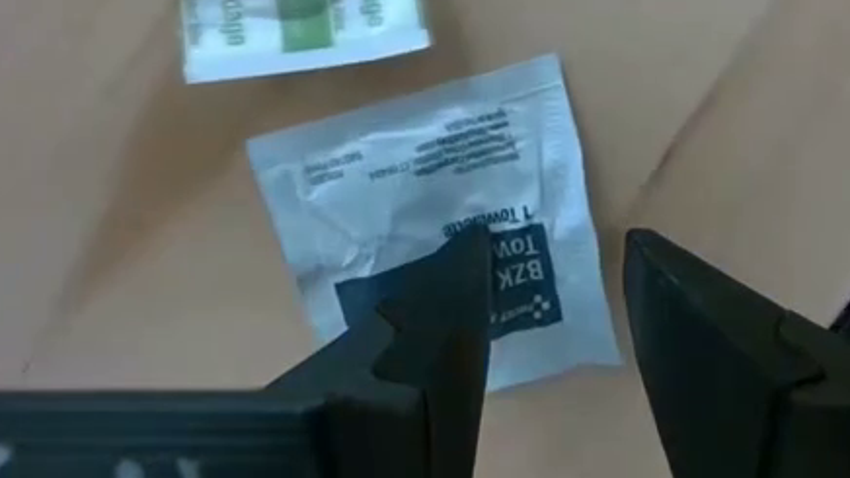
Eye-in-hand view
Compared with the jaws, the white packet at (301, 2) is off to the left.
